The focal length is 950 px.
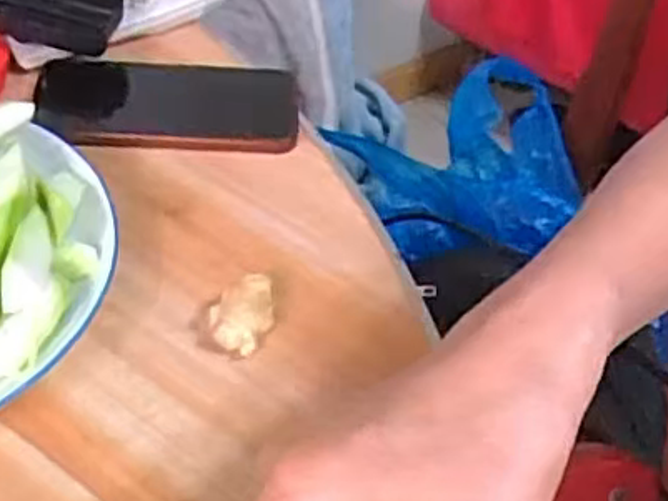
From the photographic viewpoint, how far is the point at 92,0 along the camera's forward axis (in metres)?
0.61

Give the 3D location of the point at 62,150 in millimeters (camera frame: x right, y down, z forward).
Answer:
(-146, -54, 503)

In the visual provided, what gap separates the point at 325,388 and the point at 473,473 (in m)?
0.20

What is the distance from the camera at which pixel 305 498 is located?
0.24 meters

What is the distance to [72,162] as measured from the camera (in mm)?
500

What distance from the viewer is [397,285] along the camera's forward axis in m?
0.49

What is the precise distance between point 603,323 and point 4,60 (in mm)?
439

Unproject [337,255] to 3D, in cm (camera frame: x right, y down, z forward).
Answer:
(0.1, 0.3, 51.2)

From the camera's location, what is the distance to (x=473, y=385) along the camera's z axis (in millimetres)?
260

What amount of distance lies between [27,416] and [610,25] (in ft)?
2.64

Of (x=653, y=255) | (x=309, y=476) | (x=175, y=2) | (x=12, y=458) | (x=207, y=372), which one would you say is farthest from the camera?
(x=175, y=2)

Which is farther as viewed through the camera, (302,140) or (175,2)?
(175,2)

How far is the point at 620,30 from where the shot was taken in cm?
102.9

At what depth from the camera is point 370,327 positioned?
0.47 meters

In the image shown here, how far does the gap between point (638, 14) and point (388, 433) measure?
2.880 ft

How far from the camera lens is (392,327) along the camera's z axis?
1.548ft

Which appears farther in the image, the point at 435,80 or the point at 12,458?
the point at 435,80

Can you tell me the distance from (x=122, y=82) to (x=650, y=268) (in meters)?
0.39

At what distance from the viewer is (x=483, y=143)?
89.9 cm

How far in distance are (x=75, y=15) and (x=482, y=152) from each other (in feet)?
1.39

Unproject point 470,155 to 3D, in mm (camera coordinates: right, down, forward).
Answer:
(125, -87, 900)

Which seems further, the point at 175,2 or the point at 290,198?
the point at 175,2

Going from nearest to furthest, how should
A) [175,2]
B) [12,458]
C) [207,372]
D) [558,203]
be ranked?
1. [12,458]
2. [207,372]
3. [175,2]
4. [558,203]
